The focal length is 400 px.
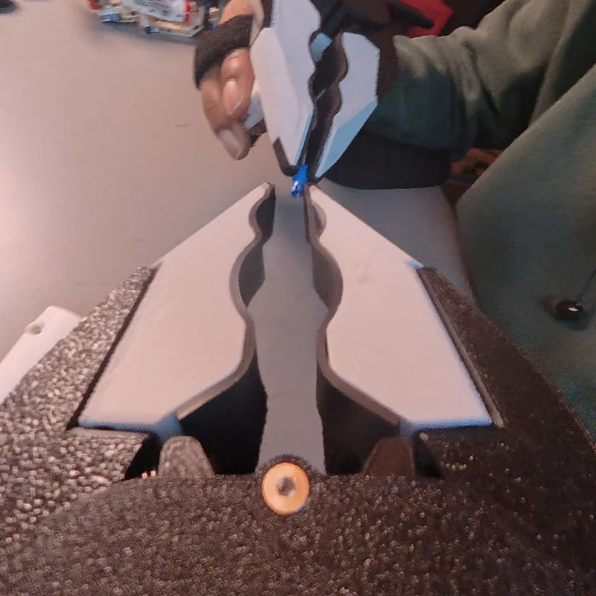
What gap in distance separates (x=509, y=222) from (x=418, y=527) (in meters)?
0.29

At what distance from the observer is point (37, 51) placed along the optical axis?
32.6 cm

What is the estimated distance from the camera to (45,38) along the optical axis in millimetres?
343

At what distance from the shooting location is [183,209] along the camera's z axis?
27.3 cm

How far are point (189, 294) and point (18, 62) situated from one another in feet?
1.19

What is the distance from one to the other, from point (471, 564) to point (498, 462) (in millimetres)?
17

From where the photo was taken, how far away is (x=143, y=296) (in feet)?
0.29

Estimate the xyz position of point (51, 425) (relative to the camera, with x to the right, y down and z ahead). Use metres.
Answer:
(-0.038, 0.019, 0.067)

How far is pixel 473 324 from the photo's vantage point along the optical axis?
8.4 centimetres

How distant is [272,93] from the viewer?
152mm

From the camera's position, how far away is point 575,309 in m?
0.25

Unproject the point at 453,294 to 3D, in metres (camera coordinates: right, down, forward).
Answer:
(0.034, -0.002, 0.090)

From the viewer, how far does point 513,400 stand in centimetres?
7.1

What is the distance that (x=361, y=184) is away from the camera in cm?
36.1

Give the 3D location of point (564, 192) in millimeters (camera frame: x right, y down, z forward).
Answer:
(181, -75, 266)
